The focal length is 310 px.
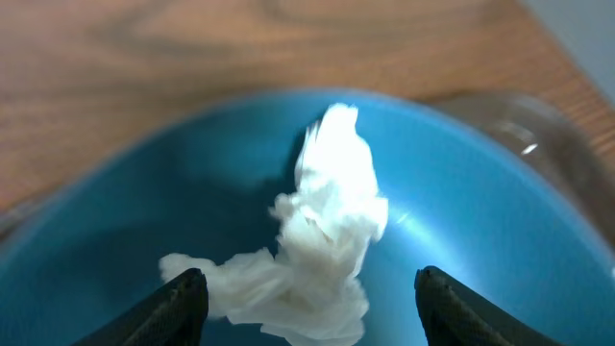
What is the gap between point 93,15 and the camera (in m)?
0.17

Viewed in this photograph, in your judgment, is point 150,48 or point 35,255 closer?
point 35,255

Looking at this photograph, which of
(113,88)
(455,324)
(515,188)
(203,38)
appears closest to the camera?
(455,324)

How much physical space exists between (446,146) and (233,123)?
8.2 cm

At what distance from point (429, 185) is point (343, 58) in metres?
0.10

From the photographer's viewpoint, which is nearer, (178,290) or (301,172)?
(178,290)

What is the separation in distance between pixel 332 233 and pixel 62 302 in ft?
0.29

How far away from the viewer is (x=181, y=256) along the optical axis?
4.84 inches

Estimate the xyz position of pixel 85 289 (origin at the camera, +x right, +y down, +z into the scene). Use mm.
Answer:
(-73, 38, 100)

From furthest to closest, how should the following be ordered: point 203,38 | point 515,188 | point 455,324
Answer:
point 203,38 → point 515,188 → point 455,324

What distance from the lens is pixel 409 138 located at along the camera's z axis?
0.12m

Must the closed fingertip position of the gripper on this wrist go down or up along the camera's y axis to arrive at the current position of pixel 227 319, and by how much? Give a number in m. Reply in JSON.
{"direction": "down", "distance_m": 0.023}

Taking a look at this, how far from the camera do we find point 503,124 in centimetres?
18.6

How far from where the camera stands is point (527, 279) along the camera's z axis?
0.12 meters

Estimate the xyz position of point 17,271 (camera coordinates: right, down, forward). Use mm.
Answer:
(-78, 26, 82)

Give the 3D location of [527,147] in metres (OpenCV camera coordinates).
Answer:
(0.128, -0.015, 0.182)

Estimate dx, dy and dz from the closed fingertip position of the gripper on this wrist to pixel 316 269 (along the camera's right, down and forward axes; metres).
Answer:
(0.003, 0.002, 0.020)

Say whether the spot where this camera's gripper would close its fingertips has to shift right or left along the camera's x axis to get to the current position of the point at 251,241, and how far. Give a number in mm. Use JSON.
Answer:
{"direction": "left", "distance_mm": 24}

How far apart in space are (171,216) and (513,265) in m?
0.13

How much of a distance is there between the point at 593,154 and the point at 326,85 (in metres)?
0.15

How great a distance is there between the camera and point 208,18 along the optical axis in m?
0.19

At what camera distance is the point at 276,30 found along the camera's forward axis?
0.19m

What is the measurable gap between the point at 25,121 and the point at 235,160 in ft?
0.36

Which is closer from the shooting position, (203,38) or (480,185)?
(480,185)

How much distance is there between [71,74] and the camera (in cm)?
15.8

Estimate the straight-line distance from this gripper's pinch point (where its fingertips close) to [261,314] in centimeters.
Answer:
3.2

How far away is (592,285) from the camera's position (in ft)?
0.35
